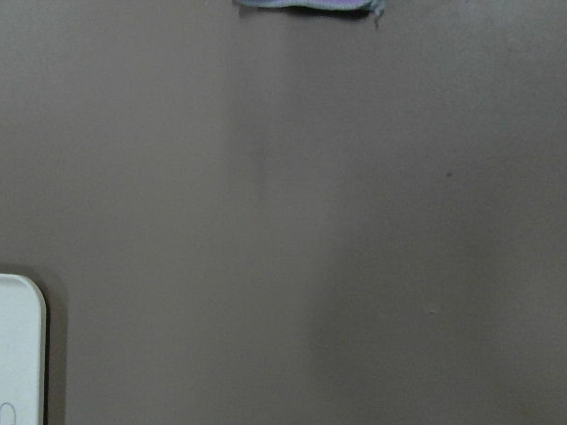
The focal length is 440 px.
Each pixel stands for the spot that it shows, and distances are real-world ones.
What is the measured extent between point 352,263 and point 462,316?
79 millimetres

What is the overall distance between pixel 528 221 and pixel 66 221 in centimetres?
37.2

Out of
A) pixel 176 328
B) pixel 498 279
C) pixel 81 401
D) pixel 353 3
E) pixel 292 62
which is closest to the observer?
pixel 498 279

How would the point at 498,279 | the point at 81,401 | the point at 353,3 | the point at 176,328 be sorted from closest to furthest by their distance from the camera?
the point at 498,279, the point at 353,3, the point at 176,328, the point at 81,401

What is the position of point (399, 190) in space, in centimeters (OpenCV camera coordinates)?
(8.1, -1.6, 30.8)

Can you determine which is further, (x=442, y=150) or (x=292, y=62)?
(x=292, y=62)

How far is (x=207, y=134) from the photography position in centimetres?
35.6

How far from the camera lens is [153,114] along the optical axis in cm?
37.3

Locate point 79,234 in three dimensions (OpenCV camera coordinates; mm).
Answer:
(-181, 19, 396)

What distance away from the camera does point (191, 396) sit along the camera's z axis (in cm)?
35.8

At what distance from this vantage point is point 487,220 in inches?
11.41

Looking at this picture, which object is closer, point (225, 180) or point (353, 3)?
point (353, 3)

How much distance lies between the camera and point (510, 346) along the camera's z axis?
284 mm

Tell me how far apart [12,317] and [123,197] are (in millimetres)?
162

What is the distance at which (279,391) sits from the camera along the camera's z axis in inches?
13.14

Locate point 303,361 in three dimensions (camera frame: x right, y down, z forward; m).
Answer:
(0.014, 0.110, 0.328)

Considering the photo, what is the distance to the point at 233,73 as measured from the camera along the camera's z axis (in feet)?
1.15

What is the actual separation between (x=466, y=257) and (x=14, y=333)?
0.40m

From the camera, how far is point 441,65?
11.83 inches

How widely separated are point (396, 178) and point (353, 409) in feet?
0.55

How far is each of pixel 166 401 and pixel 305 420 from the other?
4.65 inches

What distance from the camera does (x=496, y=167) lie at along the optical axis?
0.29 m

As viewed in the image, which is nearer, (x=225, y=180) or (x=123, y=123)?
(x=225, y=180)
